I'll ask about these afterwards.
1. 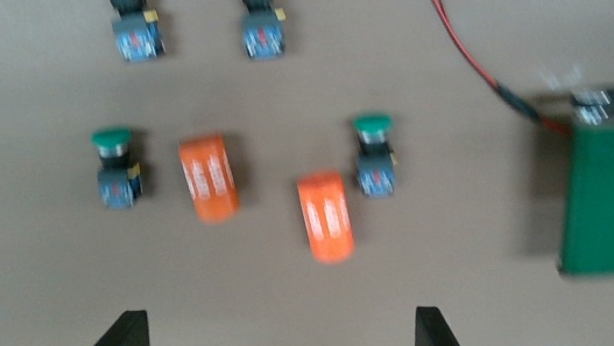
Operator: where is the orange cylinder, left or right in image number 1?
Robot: left
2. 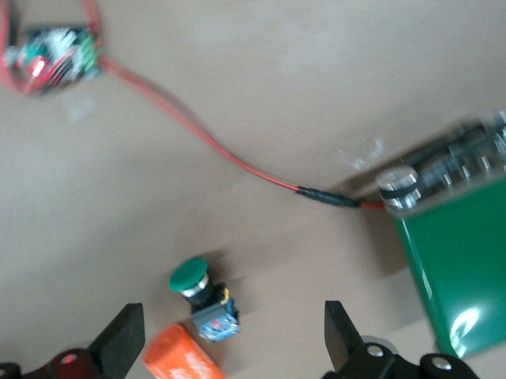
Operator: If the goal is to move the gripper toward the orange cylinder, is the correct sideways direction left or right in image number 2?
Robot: left
